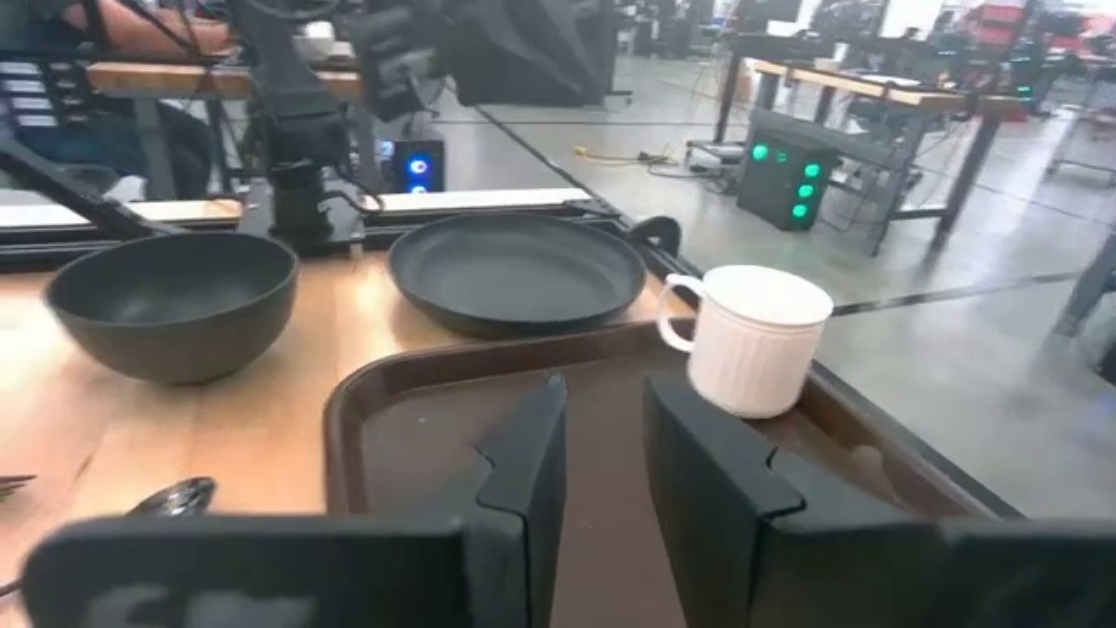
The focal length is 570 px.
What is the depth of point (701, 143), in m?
4.015
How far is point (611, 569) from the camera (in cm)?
29.9
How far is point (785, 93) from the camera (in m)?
3.570
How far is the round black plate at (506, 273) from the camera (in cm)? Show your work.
True size ≈ 23.9 cm
Edges: (393, 275), (644, 275)
Size in pixels = 644 − 393 = 251 px
Distance from the camera = focal length × true size ÷ size in pixels = 570 × 23.9 ÷ 251 = 54.3 cm
